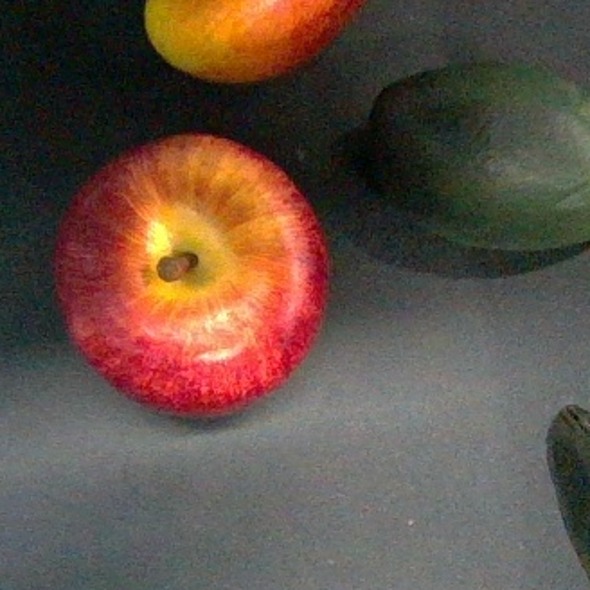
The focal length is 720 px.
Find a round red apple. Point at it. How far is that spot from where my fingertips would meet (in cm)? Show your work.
Where the fingertips would meet: at (251, 427), depth ≈ 10.0 cm
Round red apple: at (191, 261), depth ≈ 18.2 cm
Ahead = object depth − fingertip depth = 18.2 − 10.0 = 8.2 cm
Right of the fingertips ≈ -0.9 cm
Down from the fingertips ≈ -2.4 cm
Distance = √(ahead² + right² + down²) = √(8.2² + (-0.9)² + (-2.4)²) = 8.6 cm
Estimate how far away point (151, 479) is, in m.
0.236
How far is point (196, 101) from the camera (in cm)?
25.3
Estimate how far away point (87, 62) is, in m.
0.254
